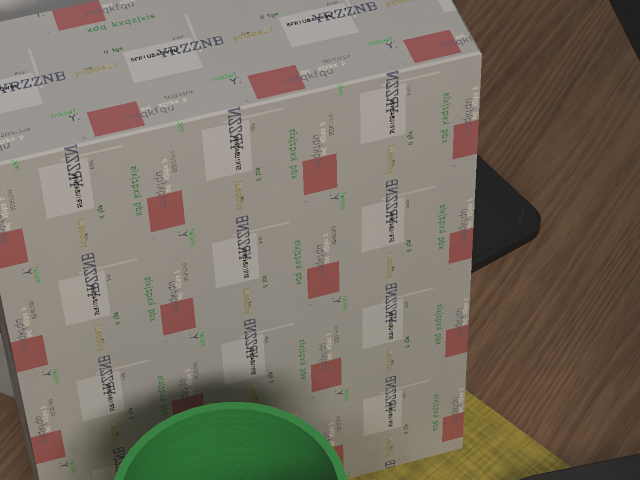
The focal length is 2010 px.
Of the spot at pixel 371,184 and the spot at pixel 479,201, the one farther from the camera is the spot at pixel 479,201.
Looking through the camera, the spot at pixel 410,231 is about 68.8 centimeters away.
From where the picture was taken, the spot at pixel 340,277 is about 69.4 centimeters away.
